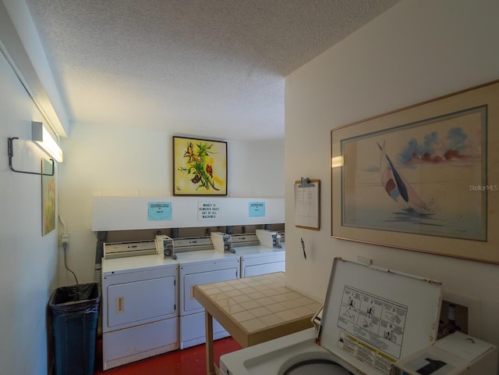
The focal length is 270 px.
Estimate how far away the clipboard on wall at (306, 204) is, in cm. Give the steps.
Edges: (307, 177), (306, 229)
True size ≈ 33.4 cm
Size in the image = √((307 - 306)² + (229 - 177)²) = 52 px
Distance from the camera = focal length × true size / size in the image = 270 × 33.4 / 52 = 173.4 cm
